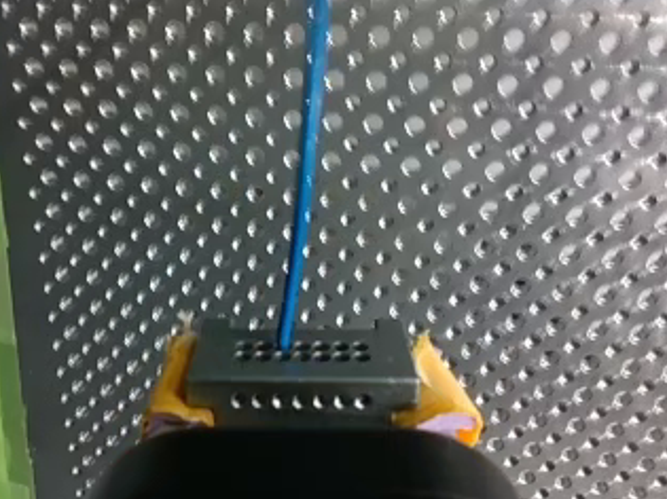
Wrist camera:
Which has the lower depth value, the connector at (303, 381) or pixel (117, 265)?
The connector at (303, 381).
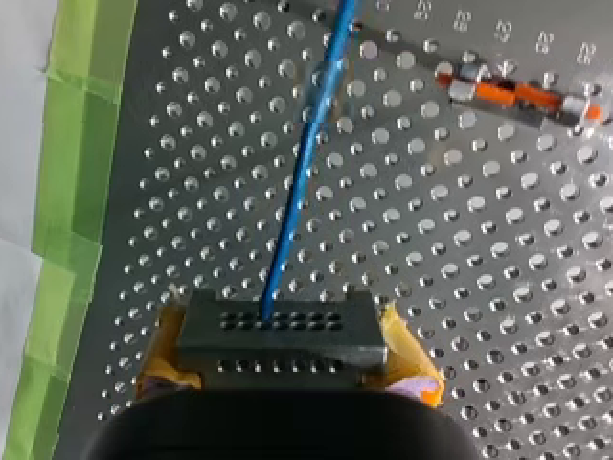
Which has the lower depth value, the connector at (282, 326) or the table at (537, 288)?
The connector.
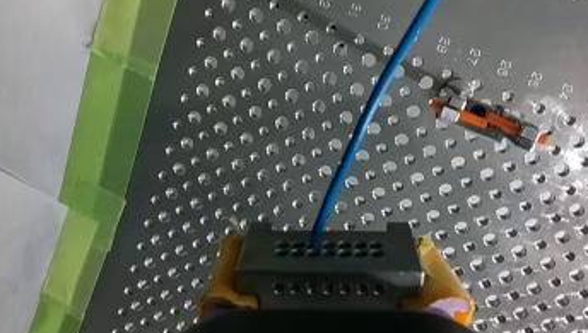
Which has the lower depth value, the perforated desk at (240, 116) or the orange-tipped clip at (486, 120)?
The orange-tipped clip.
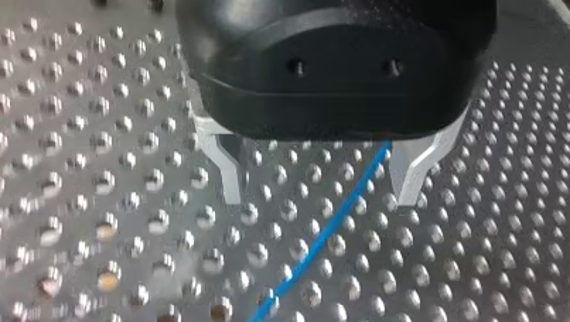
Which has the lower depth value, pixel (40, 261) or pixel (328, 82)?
Pixel (328, 82).
